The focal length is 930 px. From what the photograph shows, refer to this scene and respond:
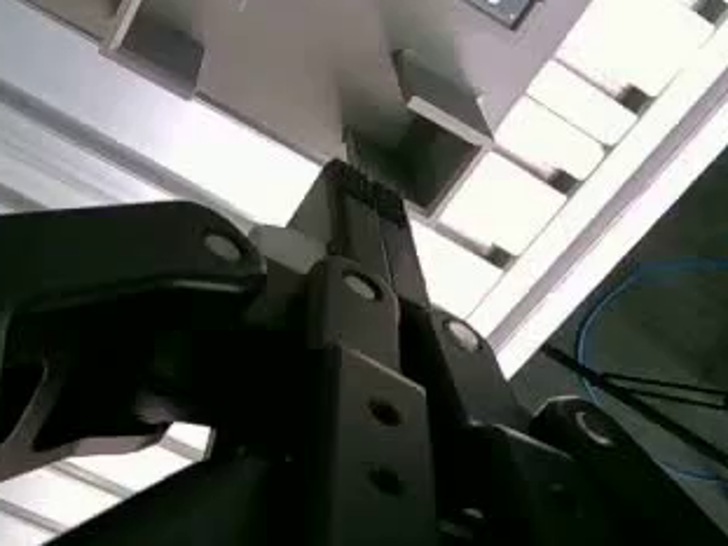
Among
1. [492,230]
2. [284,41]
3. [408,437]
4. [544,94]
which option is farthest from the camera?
[492,230]

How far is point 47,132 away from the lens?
0.342 metres

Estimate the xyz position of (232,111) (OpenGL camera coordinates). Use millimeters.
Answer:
(-50, 61, -347)

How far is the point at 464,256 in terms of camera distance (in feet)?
1.266

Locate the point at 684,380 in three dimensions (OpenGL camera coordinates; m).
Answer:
(0.512, -0.174, -1.546)

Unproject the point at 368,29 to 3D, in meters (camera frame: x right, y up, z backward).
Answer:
(0.001, 0.085, -0.326)

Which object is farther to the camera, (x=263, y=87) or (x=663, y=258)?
(x=663, y=258)

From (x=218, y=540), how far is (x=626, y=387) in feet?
4.927

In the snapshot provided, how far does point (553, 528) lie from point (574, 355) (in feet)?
4.730

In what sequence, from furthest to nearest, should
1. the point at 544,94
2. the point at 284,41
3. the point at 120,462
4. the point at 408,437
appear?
the point at 120,462
the point at 544,94
the point at 284,41
the point at 408,437

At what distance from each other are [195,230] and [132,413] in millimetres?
26

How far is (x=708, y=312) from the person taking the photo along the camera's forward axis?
4.850ft

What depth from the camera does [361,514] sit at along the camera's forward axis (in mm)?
81

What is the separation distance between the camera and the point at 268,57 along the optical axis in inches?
12.91

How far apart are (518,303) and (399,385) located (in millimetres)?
303

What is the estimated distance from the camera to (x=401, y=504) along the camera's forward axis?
0.085 metres

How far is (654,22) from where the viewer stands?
341mm

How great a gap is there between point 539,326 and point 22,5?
0.244 meters

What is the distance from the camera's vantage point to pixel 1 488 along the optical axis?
1.419ft

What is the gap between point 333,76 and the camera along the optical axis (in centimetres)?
33.4

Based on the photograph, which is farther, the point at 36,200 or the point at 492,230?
the point at 492,230

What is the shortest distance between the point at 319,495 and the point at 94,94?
0.285 meters

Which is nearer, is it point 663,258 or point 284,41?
point 284,41
